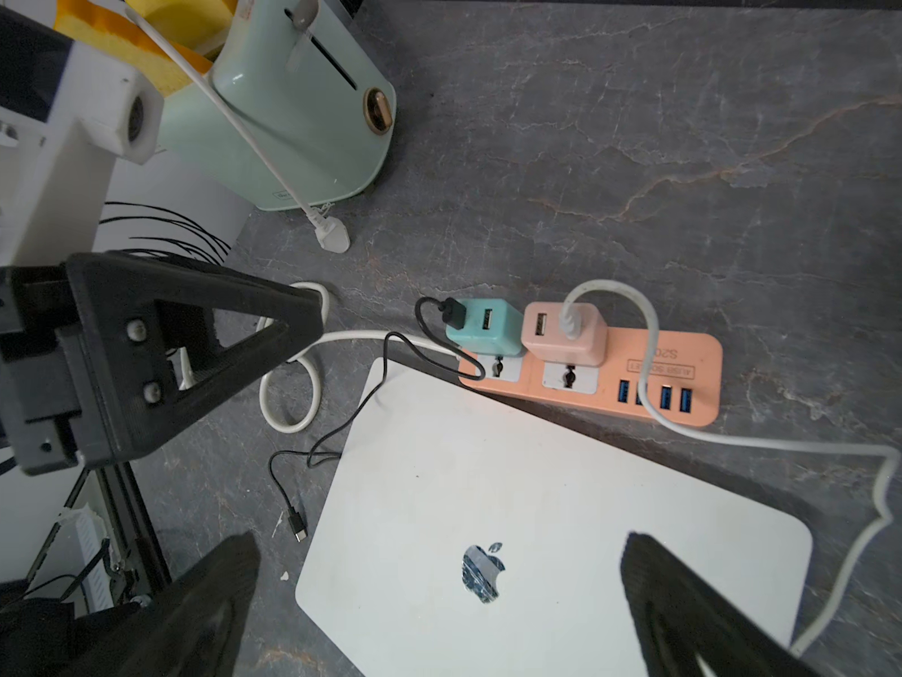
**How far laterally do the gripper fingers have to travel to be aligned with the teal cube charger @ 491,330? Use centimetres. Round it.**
3 centimetres to the right

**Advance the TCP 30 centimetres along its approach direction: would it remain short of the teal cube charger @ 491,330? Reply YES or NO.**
NO

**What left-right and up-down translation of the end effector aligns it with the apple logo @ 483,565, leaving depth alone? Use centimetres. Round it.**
3 centimetres to the right, then 16 centimetres down

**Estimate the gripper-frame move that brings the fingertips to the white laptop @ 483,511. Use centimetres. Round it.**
3 centimetres to the right, then 13 centimetres down, then 12 centimetres forward

